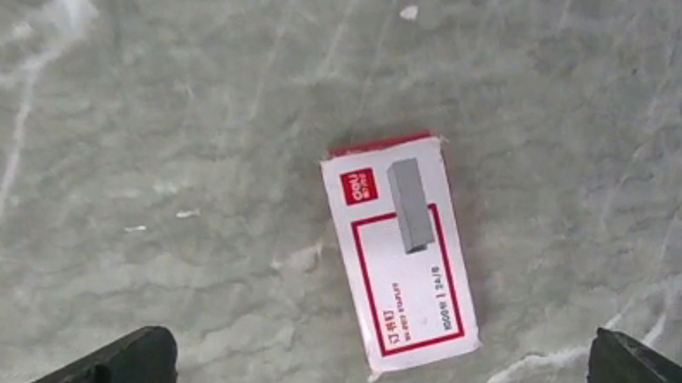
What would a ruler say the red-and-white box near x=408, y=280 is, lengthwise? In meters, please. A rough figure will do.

Approximately 0.07 m.

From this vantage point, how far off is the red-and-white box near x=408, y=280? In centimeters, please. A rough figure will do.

About 23 cm from the camera.

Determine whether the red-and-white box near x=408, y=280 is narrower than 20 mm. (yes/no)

No.

